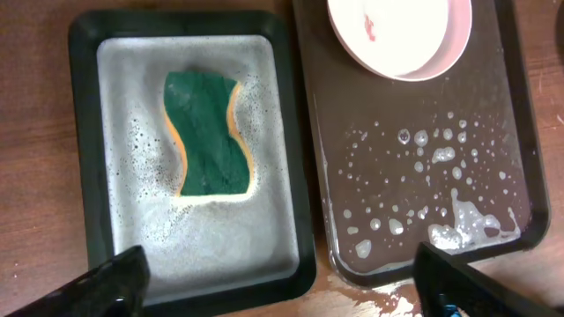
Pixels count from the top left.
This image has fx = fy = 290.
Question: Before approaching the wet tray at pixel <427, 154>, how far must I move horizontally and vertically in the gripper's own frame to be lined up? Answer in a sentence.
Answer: The alignment correction needed for the wet tray at pixel <427, 154> in the gripper's frame is 0.17 m right and 0.07 m down.

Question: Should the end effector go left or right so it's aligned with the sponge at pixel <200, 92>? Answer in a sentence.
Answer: With the gripper as reference, the sponge sits to the left.

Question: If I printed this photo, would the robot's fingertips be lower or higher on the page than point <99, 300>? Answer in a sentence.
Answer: The robot's fingertips are higher in the photo.

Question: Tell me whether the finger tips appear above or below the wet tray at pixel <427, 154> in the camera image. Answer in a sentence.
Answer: The finger tips appear below the wet tray at pixel <427, 154> in the camera image.

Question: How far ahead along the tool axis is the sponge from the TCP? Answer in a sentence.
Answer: In the pointing direction, the distance still to close between the jaws and the sponge is 0.19 m.

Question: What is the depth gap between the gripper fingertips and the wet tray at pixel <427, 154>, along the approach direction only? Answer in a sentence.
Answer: Ignoring sideways offset, the wet tray at pixel <427, 154> is ahead of the fingertips along the tool axis by 0.24 m.

